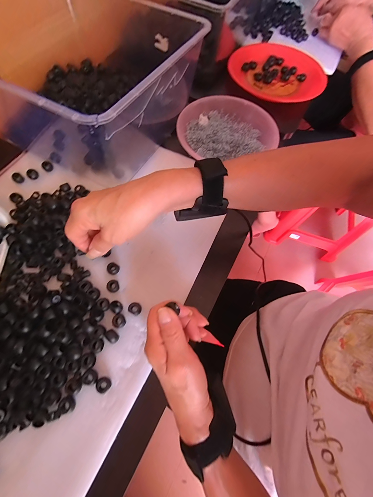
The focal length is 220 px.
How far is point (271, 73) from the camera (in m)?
0.525
